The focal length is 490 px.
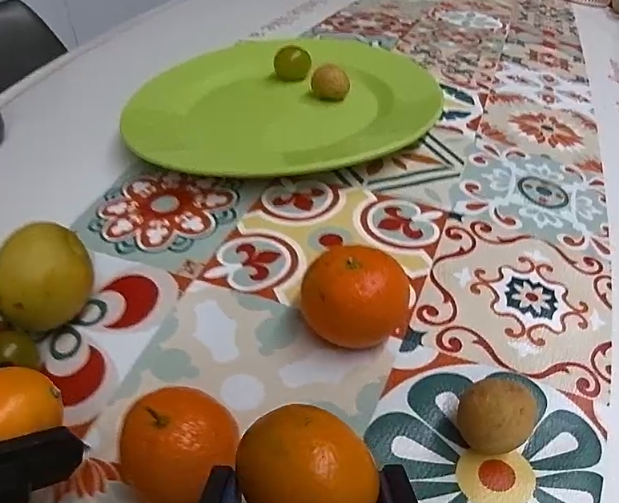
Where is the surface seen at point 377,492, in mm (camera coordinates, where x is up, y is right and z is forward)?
(-52, 15, 98)

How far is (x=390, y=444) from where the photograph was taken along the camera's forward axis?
16.1 centimetres

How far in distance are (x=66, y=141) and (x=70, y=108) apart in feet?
0.231

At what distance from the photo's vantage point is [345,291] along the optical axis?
0.174 metres

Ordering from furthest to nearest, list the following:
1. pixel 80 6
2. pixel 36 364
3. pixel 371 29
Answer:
pixel 80 6 → pixel 371 29 → pixel 36 364

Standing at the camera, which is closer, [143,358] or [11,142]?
[143,358]

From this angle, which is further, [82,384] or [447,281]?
[447,281]

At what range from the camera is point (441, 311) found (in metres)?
0.205

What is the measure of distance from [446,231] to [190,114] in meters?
0.204

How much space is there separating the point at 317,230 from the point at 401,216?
0.145 feet

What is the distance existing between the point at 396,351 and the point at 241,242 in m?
0.096

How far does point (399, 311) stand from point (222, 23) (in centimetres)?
48.9

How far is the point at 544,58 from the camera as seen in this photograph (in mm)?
450

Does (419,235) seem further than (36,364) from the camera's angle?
Yes

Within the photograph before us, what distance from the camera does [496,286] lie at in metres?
0.214

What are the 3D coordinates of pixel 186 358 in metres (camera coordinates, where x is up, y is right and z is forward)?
(-0.042, -0.050, 0.192)

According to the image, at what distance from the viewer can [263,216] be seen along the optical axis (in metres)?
0.256

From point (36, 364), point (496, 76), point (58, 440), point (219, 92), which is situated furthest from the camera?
point (496, 76)

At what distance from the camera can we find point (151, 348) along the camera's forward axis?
197 mm

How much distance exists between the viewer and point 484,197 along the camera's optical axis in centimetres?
26.4

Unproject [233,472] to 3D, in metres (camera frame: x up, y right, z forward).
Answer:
(-0.051, -0.018, 0.107)

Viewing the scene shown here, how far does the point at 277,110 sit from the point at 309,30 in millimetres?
210

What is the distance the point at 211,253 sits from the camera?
0.238 m
